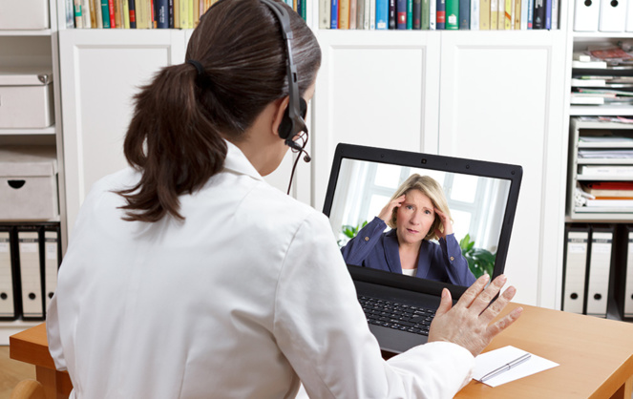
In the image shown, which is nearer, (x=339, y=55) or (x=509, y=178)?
(x=509, y=178)

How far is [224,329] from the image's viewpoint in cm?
81

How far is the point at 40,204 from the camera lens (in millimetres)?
2748

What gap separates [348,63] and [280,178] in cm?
51

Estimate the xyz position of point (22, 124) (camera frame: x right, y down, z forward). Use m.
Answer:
(-1.10, -0.28, 2.70)

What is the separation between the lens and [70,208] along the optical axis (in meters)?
2.78

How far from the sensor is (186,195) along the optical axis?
845 millimetres

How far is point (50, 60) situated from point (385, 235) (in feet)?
6.87

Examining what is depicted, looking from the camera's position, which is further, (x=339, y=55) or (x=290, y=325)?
(x=339, y=55)

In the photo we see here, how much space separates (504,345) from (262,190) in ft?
2.19

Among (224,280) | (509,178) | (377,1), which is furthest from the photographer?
(377,1)

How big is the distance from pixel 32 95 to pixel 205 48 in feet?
6.63

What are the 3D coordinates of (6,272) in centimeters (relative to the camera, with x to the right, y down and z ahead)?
(-121, 28, 282)

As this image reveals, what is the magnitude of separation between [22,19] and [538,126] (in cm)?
195

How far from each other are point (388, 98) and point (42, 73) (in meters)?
1.30

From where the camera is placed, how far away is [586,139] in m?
2.76

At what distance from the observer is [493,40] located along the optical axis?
8.77 ft

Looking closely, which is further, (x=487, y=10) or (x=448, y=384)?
(x=487, y=10)

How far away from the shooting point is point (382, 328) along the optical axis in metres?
1.31

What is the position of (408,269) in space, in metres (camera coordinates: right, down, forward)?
(0.18, 0.14, 1.45)

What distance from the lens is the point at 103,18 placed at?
2682 mm

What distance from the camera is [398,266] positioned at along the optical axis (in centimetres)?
146

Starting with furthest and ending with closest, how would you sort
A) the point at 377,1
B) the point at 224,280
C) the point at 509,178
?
the point at 377,1 → the point at 509,178 → the point at 224,280
